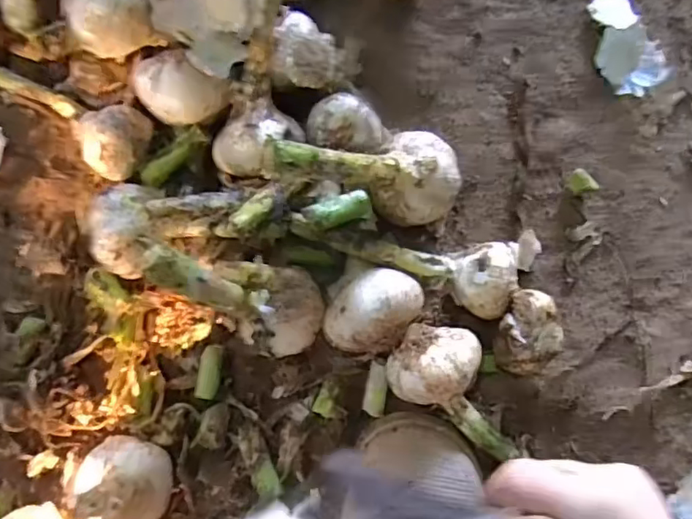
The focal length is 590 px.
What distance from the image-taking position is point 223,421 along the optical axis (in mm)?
379

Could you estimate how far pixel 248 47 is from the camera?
1.149 ft

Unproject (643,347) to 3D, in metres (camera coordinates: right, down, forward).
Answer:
(0.207, 0.061, 0.401)

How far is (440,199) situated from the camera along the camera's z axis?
1.184ft

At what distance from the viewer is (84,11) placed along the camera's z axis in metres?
0.345

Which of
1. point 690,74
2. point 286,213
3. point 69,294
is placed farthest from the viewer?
point 690,74

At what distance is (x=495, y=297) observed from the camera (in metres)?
0.353

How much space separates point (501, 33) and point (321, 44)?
13.7cm

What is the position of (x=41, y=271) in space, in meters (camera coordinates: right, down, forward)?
(-0.196, 0.008, 0.382)

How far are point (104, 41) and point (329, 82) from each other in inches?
5.29

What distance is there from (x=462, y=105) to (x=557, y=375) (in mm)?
197

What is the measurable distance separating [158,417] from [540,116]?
12.78 inches

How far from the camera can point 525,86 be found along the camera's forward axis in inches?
16.15

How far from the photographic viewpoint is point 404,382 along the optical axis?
34.2 cm

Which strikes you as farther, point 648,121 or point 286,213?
point 648,121

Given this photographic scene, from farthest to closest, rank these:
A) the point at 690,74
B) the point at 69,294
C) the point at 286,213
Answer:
the point at 690,74, the point at 69,294, the point at 286,213

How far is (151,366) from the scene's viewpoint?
15.16 inches

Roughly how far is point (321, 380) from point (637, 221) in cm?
24.8

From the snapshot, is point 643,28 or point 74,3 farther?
point 643,28

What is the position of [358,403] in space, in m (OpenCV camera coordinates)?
(0.008, 0.095, 0.386)

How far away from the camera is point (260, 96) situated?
1.173 feet

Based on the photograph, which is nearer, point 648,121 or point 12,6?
point 12,6

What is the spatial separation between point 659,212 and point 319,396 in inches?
10.72
